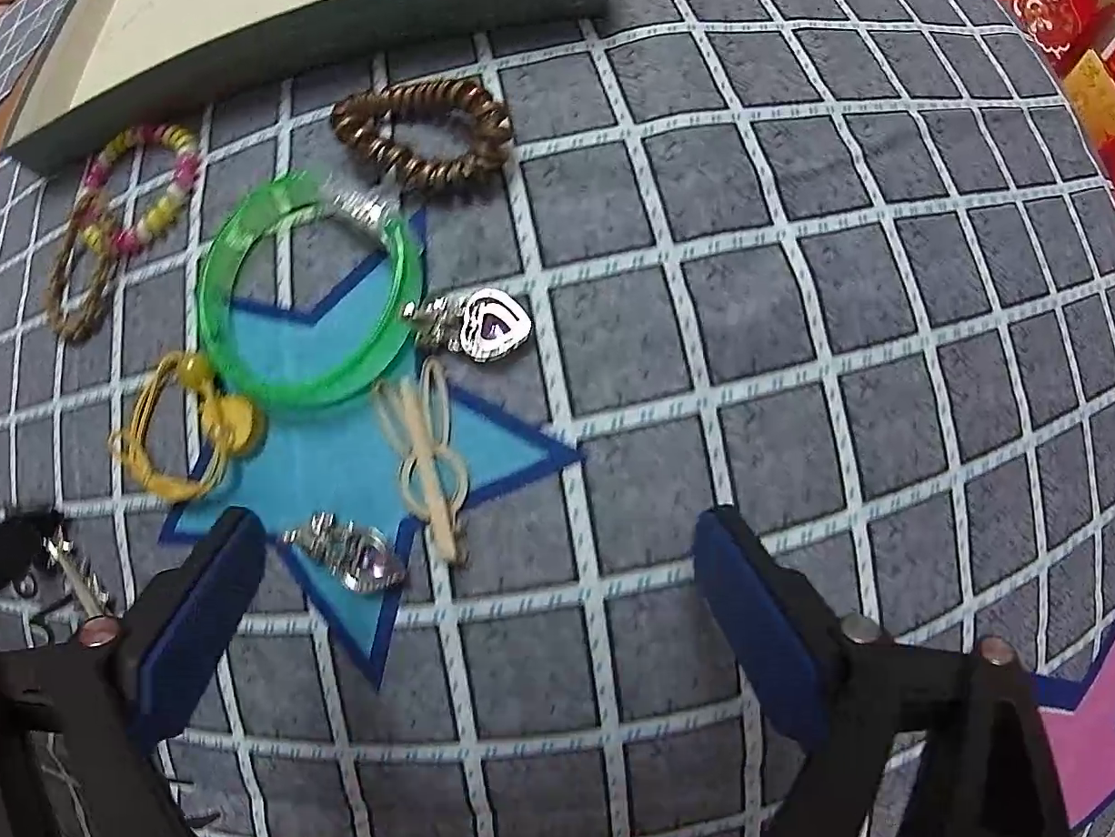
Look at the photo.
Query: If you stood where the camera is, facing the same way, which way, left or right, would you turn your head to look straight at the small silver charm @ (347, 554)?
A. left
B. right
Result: A
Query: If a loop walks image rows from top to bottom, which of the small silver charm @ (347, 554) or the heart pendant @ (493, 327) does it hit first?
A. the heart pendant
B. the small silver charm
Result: A
